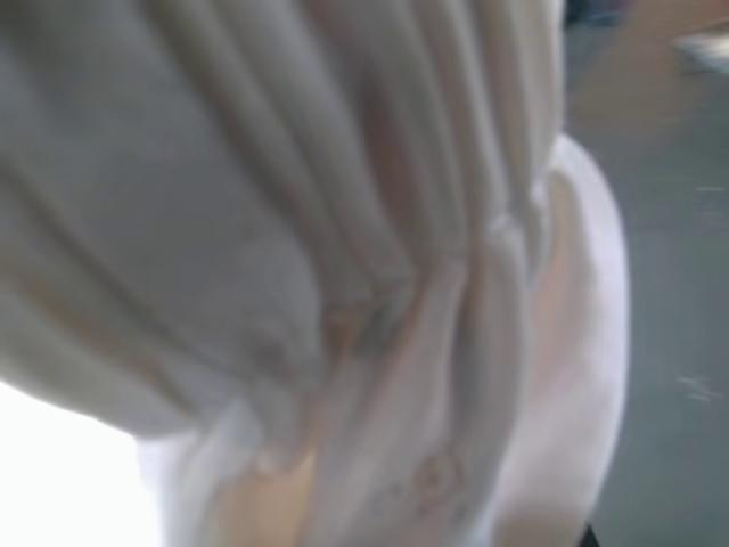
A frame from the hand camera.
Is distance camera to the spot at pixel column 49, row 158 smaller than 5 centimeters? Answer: No
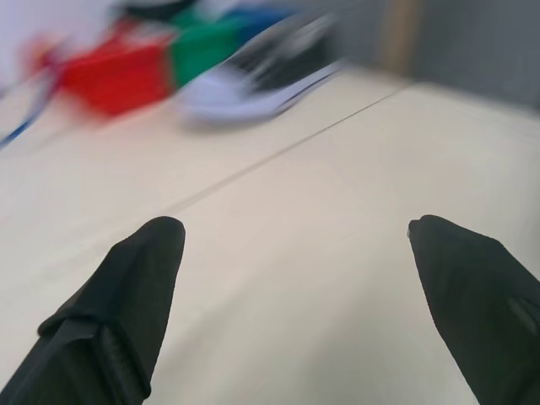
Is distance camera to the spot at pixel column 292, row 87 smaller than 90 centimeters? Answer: Yes
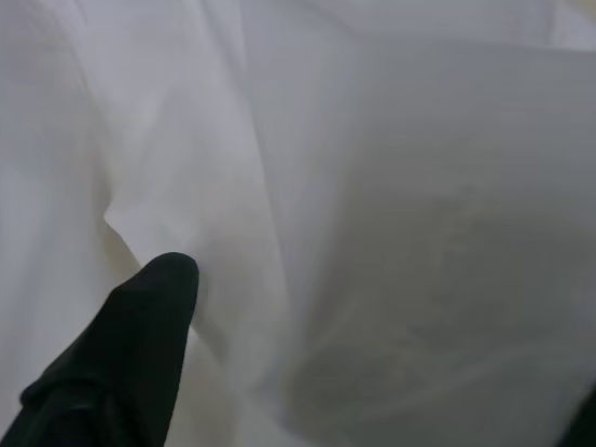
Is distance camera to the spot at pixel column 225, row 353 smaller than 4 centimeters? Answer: No
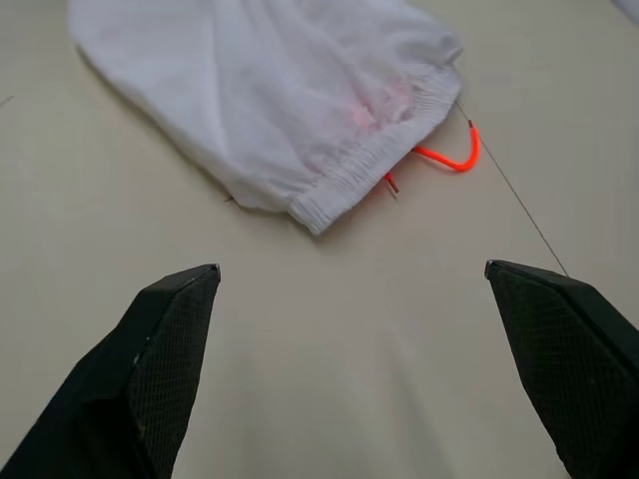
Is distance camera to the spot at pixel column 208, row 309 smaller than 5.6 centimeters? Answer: No
